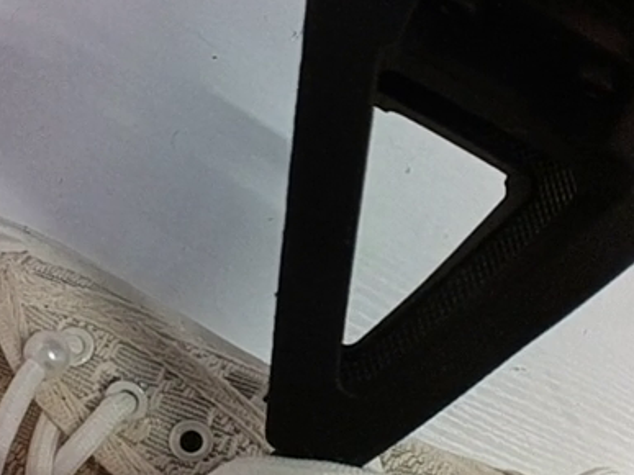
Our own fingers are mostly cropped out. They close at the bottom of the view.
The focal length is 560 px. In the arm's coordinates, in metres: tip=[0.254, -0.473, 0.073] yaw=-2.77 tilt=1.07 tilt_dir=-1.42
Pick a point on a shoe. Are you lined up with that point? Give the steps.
Shoe: at (7, 402)
Going straight down, the gripper lands at: (317, 464)
Offset right in the picture: about -0.058 m
Offset up in the picture: about 0.006 m
Picture right, in the arm's axes = (cos(yaw), sin(yaw)) = (cos(-2.77), sin(-2.77)) = (-0.932, -0.363)
Picture up, in the arm's axes = (-sin(yaw), cos(yaw)) = (0.363, -0.932)
Move = offset right * picture right + offset up * picture up = -0.058 * (-0.932, -0.363) + 0.006 * (0.363, -0.932) = (0.056, 0.015) m
Target = tip + move = (0.254, -0.473) + (0.056, 0.015) = (0.310, -0.458) m
Length of the move = sqrt(0.056^2 + 0.015^2) = 0.058 m
Lined up (within 0.02 m)? 0.058 >= 0.02, so no
